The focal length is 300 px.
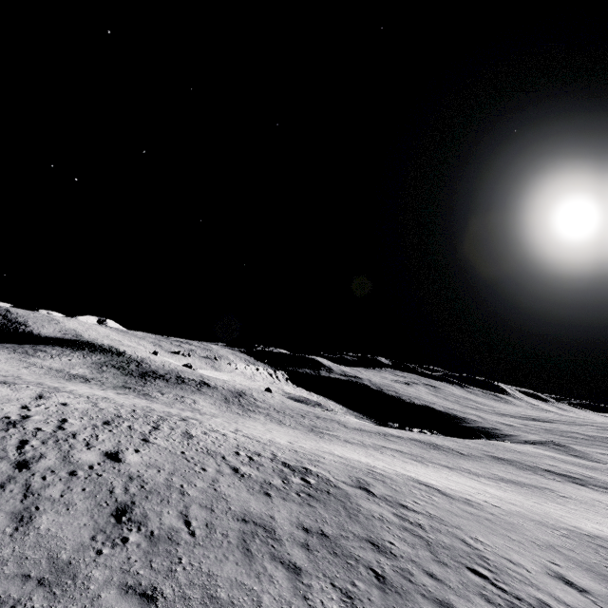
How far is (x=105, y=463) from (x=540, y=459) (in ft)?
218

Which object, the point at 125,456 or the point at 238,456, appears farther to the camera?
the point at 238,456

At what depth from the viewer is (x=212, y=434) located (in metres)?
21.2

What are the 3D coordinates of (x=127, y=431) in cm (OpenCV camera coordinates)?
(-1006, 730, 1736)

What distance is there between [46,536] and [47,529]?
0.31 metres

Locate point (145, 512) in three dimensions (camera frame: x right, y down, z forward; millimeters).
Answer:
(-5223, 6886, 10039)

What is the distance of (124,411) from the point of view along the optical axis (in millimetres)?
22062

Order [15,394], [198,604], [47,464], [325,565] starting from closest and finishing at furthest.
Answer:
[198,604], [325,565], [47,464], [15,394]

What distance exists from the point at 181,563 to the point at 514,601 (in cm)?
982

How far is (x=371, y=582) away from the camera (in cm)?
877

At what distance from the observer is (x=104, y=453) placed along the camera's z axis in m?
13.7

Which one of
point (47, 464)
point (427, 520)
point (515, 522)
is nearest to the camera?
point (47, 464)

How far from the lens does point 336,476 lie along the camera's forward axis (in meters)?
17.3

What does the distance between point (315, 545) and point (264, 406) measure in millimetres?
51126

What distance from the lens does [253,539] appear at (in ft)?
31.9

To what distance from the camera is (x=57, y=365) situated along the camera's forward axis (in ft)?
197

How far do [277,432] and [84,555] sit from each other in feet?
90.0

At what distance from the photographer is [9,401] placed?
18.1 meters

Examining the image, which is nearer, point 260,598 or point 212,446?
point 260,598

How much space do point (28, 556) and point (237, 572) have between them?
16.8 ft

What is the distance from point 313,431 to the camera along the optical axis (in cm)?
4225

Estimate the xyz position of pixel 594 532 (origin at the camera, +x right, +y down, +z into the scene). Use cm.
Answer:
(1662, 1308, 1741)

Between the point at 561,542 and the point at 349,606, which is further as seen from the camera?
the point at 561,542
